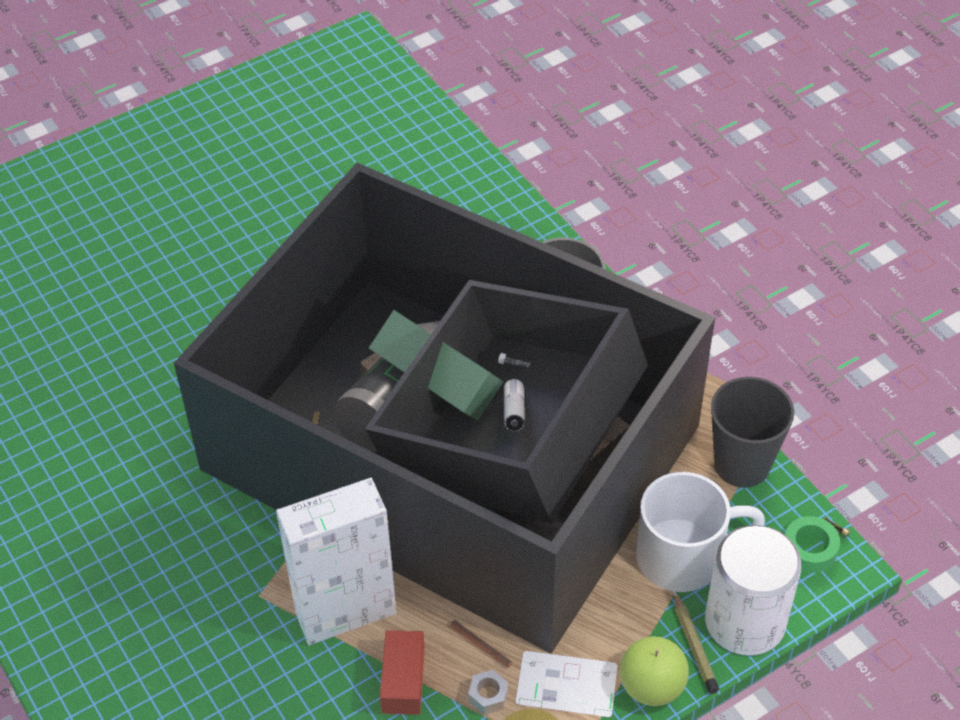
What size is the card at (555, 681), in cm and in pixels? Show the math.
Actual size ≈ 8.5 cm
Opposite edges: (520, 677), (614, 690)
Size in the image = sqrt((614 - 520)^2 + (690 - 677)^2) = 95 px
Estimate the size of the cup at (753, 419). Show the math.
Actual size ≈ 10.7 cm
Opposite edges: (753, 377), (753, 486)
Size in the image = 486 - 377 = 109 px
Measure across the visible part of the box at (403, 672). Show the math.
Actual size ≈ 3.5 cm
Opposite edges: (382, 671), (422, 673)
Size in the image = sqrt((422 - 382)^2 + (673 - 671)^2) = 40 px
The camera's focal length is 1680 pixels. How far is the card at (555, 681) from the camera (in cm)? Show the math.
Distance = focal length * actual size / size in the image = 1680 * 8.5 / 95 = 150.3 cm
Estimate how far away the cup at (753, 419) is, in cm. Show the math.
Distance = focal length * actual size / size in the image = 1680 * 10.7 / 109 = 164.9 cm
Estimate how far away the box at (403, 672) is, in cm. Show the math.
Distance = focal length * actual size / size in the image = 1680 * 3.5 / 40 = 147.0 cm
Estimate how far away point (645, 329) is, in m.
1.614
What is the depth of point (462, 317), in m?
1.594
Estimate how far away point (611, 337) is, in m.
1.493
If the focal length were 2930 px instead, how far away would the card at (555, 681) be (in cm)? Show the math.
Distance = focal length * actual size / size in the image = 2930 * 8.5 / 95 = 262.2 cm
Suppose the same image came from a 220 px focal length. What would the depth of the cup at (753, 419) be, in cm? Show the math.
Distance = focal length * actual size / size in the image = 220 * 10.7 / 109 = 21.6 cm
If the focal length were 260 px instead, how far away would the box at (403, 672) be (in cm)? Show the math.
Distance = focal length * actual size / size in the image = 260 * 3.5 / 40 = 22.8 cm
